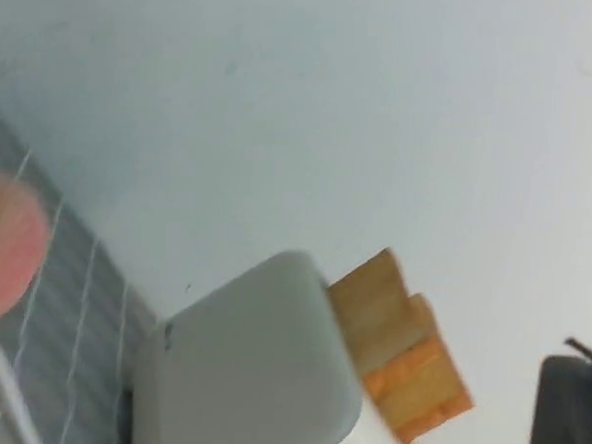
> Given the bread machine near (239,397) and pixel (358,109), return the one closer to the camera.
The bread machine near (239,397).
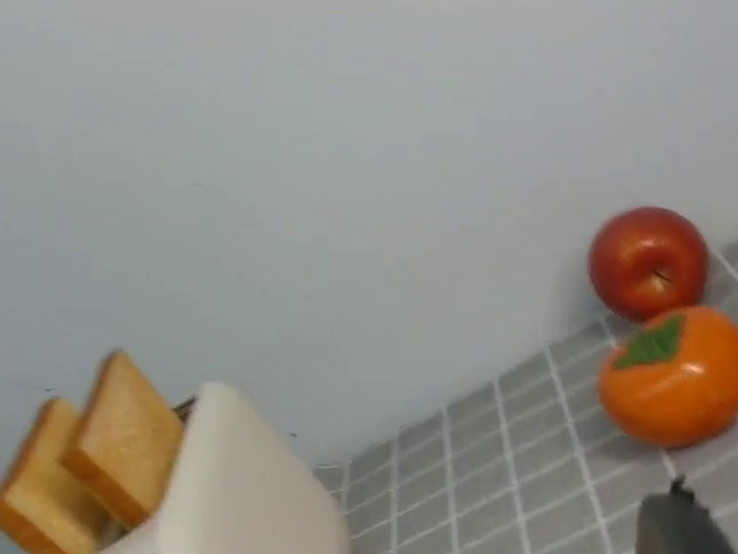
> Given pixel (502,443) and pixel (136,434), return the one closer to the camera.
Pixel (136,434).
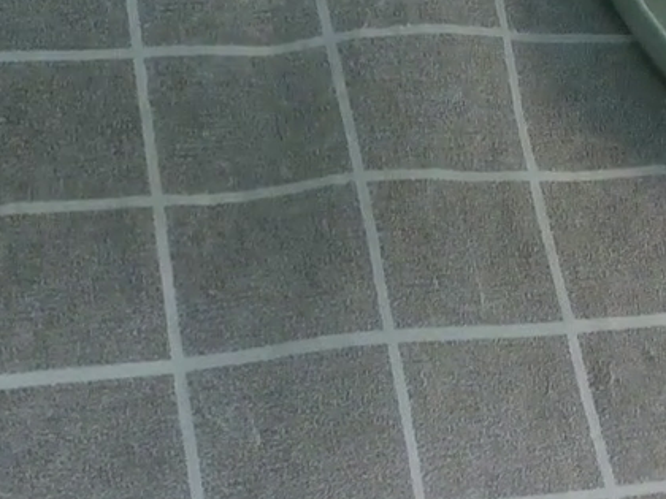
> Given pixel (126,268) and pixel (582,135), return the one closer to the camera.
Pixel (126,268).
